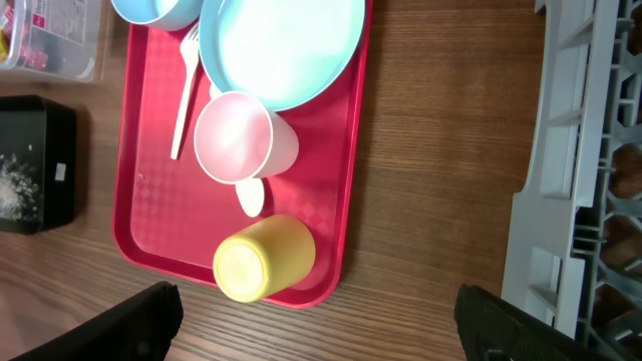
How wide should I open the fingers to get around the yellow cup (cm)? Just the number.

6.2

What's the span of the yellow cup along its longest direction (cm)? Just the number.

10.0

